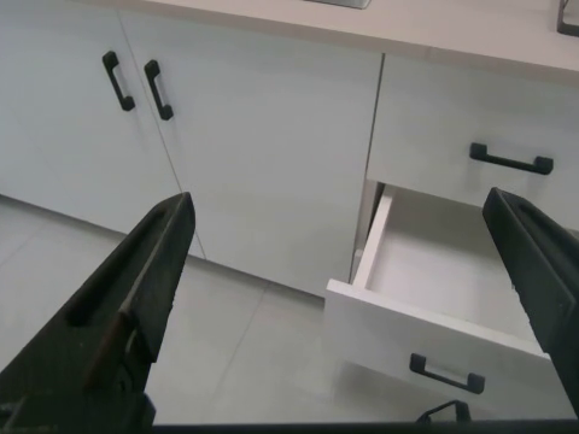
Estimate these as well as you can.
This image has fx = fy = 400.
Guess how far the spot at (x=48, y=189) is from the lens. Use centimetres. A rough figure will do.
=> 107
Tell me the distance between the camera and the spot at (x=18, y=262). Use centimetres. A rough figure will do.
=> 120
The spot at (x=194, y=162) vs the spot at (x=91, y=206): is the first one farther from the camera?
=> No
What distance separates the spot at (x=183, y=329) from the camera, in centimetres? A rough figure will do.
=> 106
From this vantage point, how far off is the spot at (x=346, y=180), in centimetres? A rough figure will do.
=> 66
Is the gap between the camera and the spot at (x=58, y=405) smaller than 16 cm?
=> Yes
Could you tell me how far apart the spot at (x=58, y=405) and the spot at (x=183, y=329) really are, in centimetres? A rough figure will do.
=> 105
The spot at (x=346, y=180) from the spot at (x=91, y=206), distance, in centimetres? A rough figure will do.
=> 72
